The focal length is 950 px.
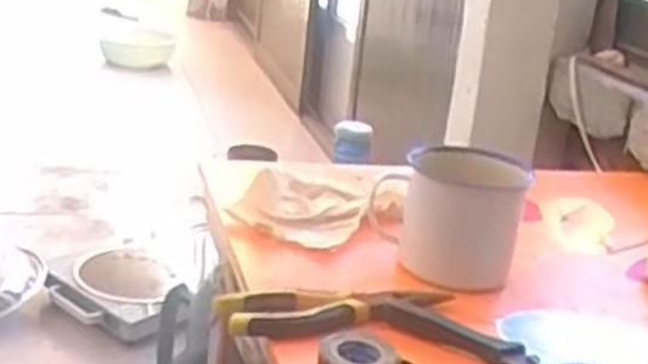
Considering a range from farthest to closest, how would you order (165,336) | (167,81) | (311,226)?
(167,81), (165,336), (311,226)

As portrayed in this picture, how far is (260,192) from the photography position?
2.812 feet

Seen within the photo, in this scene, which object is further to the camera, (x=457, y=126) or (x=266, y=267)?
(x=457, y=126)

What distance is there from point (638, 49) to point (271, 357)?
72.5 cm

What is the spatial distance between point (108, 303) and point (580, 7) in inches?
35.66

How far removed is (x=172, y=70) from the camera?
2638mm

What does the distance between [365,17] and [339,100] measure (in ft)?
1.12

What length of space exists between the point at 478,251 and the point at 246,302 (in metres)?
0.20

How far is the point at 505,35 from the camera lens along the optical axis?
118.3 cm

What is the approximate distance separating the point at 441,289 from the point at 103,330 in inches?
38.73

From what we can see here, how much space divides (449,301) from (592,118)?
1.724 ft

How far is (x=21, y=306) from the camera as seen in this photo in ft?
5.43

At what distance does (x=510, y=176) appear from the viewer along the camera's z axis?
0.75 meters

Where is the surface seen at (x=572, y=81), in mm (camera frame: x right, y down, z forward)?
(305, -124, 1165)

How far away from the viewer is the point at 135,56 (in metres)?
2.70

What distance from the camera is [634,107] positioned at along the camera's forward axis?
107.0cm

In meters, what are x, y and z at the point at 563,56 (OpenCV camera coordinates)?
(0.310, -0.163, 1.227)

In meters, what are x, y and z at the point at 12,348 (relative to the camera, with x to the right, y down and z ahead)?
(-0.531, 0.285, 1.616)

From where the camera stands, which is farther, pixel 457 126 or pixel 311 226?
pixel 457 126

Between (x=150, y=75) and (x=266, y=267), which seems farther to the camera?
(x=150, y=75)

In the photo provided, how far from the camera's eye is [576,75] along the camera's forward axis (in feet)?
3.83

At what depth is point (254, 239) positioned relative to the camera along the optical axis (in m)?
0.81

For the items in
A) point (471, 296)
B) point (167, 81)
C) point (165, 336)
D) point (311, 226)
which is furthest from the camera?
point (167, 81)
